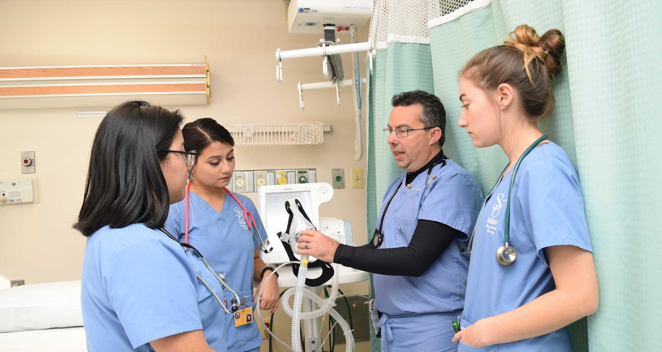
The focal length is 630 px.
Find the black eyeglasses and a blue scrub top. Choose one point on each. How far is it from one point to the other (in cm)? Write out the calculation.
Black eyeglasses: at (402, 131), depth ≈ 182.5 cm
Blue scrub top: at (400, 228), depth ≈ 178.2 cm
Difference in the image plane ≈ 27.6 cm
Depth difference = 182.5 − 178.2 = 4.3 cm
Distance = √(difference in the image plane² + depth difference²) = √(27.6² + 4.3²) = 27.9 cm
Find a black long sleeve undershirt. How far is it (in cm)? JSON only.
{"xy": [400, 256], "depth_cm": 165.2}
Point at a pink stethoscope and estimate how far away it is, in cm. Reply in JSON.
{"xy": [245, 218], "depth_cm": 211.5}
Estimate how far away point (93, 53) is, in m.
2.953
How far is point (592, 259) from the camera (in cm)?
123.3
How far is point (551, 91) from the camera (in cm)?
140.5
